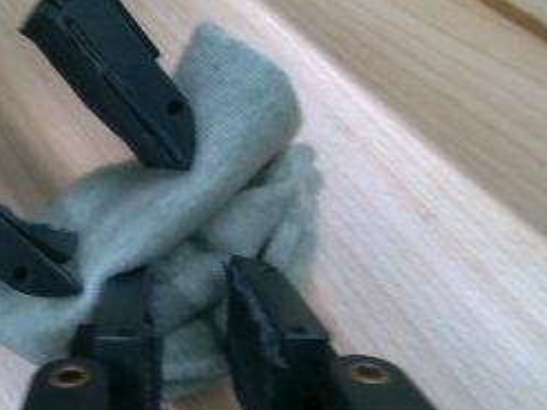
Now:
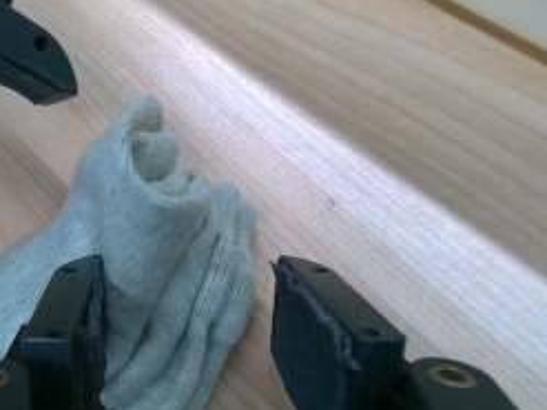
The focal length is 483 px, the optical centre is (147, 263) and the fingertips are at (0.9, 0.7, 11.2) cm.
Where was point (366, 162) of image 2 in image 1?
[465, 180]
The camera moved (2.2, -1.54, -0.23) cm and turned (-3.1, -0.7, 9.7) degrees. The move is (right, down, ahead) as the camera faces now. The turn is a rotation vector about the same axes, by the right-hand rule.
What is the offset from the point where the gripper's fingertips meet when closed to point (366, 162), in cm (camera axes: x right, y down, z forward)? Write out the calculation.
In image 1: (465, 180)
Lens distortion: small
Without the rotation = (465, 180) rotated by (3.1, 0.7, -9.7) degrees = (457, 98)
Parallax in x = 457 − 366 = 91 px
Pixels from centre = 457 − 147 = 310 px
Depth = (focal length × move right − pixels from centre × move ahead) ÷ parallax = (483 × 2.2 − 310 × (-0.23)) ÷ 91 = (1062.6 − (-71.3)) ÷ 91 = 1133.9 ÷ 91 = 12.5 cm
Right of the camera = (x − centre x) × depth ÷ focal length = (366 − 147) × 12.5 ÷ 483 = 5.7 cm
Down from the camera = (y − centre y) × depth ÷ focal length = (162 − 263) × 12.5 ÷ 483 = -2.6 cm
From the fingertips = (right, down, depth) − fingertips = (5.7, -2.6, 12.5) − (0.9, 0.7, 11.2) = (4.8, -3.3, 1.3) cm
Would the fingertips close on that exact spot? no
